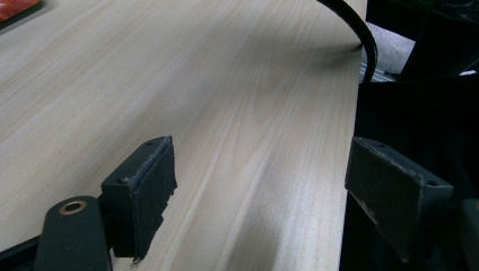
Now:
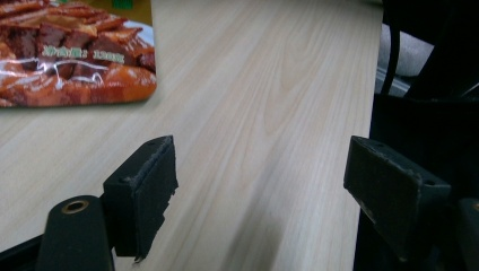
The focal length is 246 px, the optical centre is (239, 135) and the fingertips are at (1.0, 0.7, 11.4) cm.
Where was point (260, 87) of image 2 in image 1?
[250, 80]
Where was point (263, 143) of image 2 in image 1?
[254, 132]
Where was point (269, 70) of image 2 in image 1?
[258, 64]
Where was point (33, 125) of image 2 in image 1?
[35, 120]
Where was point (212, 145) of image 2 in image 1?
[206, 134]
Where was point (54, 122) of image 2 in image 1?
[54, 116]
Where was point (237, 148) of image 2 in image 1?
[230, 137]
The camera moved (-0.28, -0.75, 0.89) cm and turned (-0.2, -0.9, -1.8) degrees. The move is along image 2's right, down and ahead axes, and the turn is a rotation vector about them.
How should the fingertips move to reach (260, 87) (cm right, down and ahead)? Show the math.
Match in image 1: (250, 80)
Lens distortion: small
With the camera's turn undone = (250, 80) rotated by (0.2, 0.9, 1.8) degrees = (256, 79)
Parallax in y = 79 - 87 = -8 px, too small to triangulate
Depth ~ 18.0 cm
Right of the camera = (x - centre x) * depth / focal length = (260 - 239) * 18.0 / 246 = 1.5 cm
Down from the camera = (y - centre y) * depth / focal length = (87 - 135) * 18.0 / 246 = -3.5 cm
Offset = (right, down, depth) - fingertips = (1.5, -3.5, 18.0) - (1.0, 0.7, 11.4) = (0.5, -4.2, 6.6) cm
Would closing now pinch that exact spot? no
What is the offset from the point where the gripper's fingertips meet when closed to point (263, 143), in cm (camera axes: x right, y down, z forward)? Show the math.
Match in image 1: (254, 132)
Lens distortion: small
With the camera's turn undone = (254, 132) rotated by (0.2, 0.9, 1.8) degrees = (258, 132)
Parallax in y = 132 - 143 = -11 px
Pixels from centre = 132 - 135 = -3 px
Depth = (focal length * move down - pixels from centre * move ahead) / parallax = (246 * (-0.75) - (-3) * 0.89) / (-11) = (-184.5 - (-2.67)) / (-11) = -181.83 / (-11) = 16.5 cm
Right of the camera = (x - centre x) * depth / focal length = (263 - 239) * 16.5 / 246 = 1.6 cm
Down from the camera = (y - centre y) * depth / focal length = (143 - 135) * 16.5 / 246 = 0.5 cm
Offset = (right, down, depth) - fingertips = (1.6, 0.5, 16.5) - (1.0, 0.7, 11.4) = (0.6, -0.2, 5.1) cm
Would closing now pinch that exact spot? no
